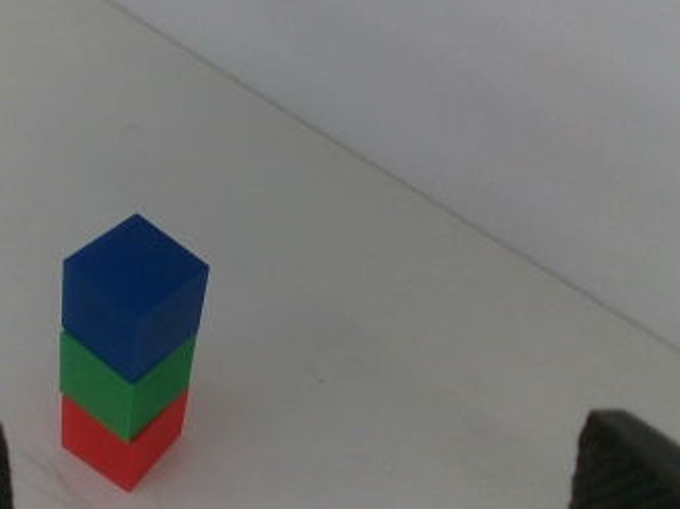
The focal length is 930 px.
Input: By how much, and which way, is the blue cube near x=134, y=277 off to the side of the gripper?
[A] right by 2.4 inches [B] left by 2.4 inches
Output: B
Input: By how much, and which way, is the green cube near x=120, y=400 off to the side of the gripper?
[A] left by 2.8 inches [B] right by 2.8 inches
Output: A
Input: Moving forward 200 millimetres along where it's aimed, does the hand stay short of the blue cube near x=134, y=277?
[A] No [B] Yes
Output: B
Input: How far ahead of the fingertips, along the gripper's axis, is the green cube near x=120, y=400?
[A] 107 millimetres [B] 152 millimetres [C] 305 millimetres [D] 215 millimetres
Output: C
